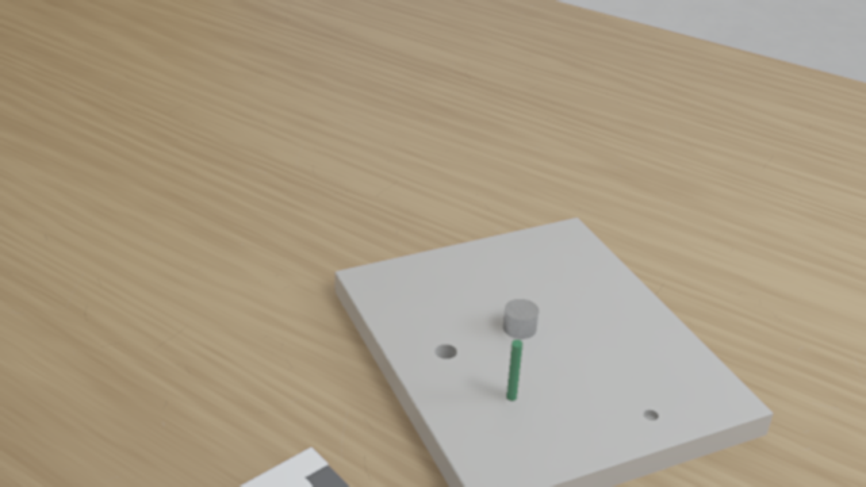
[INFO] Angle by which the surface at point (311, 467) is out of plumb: 90 deg
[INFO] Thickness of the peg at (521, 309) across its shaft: 1.5 centimetres
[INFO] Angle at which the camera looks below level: 34 deg
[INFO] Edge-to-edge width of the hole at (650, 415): 0.6 centimetres
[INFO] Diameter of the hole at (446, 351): 1.0 centimetres
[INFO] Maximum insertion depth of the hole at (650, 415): 0.4 centimetres
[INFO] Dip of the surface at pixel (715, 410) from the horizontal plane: 0 deg
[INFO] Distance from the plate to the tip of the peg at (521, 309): 1.1 centimetres
